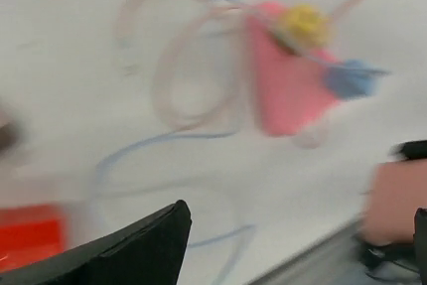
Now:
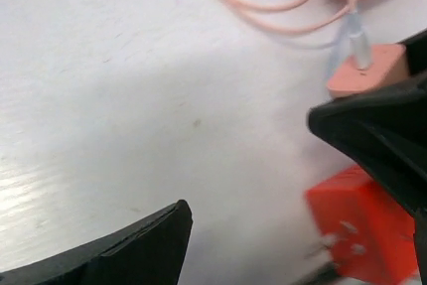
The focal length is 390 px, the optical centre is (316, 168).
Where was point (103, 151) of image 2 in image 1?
hidden
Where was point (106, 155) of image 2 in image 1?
hidden
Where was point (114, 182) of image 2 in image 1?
hidden
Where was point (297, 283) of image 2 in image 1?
out of view
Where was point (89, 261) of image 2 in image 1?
on the gripper
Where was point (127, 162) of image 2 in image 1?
hidden
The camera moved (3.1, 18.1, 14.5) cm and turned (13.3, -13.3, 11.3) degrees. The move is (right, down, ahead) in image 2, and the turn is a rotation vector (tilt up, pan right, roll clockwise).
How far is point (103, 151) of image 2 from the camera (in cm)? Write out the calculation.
In image 1: hidden, so can't triangulate
Depth by eye ≈ 20.1 cm
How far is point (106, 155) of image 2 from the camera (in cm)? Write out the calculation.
In image 1: hidden, so can't triangulate
Depth by eye ≈ 20.1 cm
